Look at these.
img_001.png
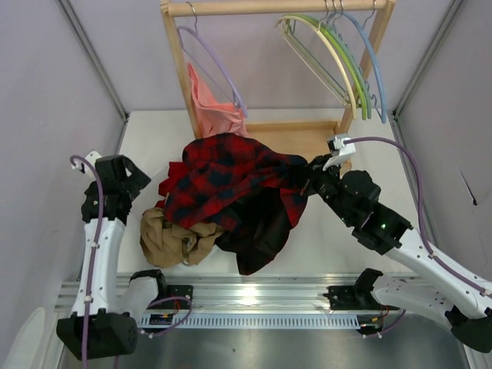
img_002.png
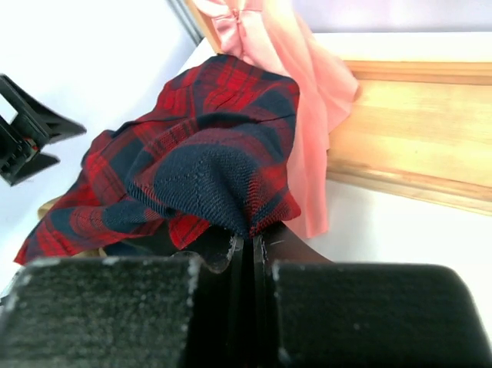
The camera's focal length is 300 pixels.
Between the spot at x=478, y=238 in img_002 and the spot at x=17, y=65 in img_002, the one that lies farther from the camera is the spot at x=17, y=65 in img_002.
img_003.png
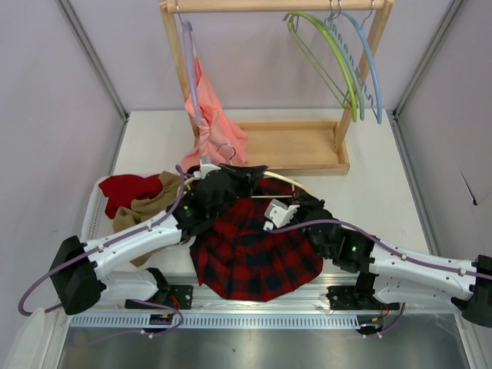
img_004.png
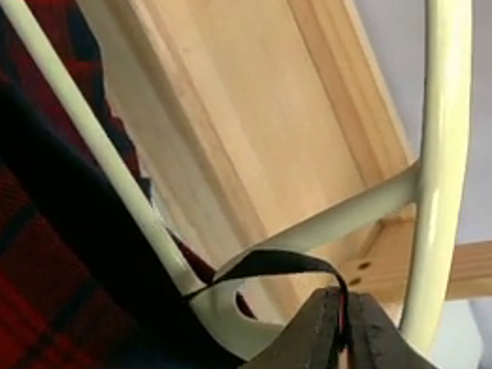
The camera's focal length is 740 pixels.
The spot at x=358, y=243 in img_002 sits 44 centimeters from the camera.
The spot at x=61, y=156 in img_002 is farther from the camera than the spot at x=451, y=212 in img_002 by 29 centimeters.
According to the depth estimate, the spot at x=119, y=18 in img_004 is 38 centimeters from the camera.
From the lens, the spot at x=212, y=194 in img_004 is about 42 centimeters away.
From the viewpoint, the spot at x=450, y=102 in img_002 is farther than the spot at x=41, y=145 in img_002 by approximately 7 centimeters.
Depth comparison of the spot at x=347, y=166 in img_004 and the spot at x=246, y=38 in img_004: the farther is the spot at x=347, y=166 in img_004.
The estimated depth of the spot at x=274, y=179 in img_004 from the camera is 52 centimeters.
